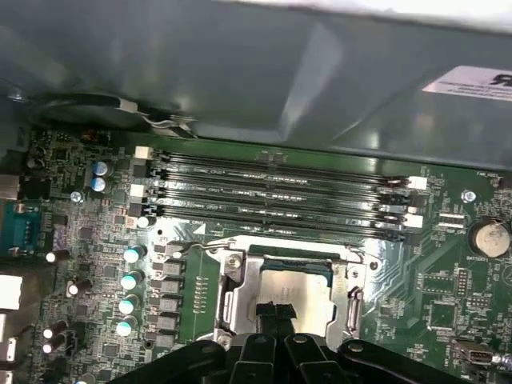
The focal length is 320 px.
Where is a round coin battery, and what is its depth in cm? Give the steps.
Pixel: (488, 237)
Edge pixels: (480, 227), (505, 252)
Apparent size = sqrt((505 - 480)**2 + (252 - 227)**2) = 35 px
Physical size ~ 2.0 cm
Distance from the camera = focal length * physical size / apparent size = 320 * 2.0 / 35 = 18.3 cm
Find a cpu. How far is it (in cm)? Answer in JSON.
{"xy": [298, 286], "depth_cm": 17.9}
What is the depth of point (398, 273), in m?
0.188
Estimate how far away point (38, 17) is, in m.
0.076
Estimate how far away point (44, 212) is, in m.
0.185
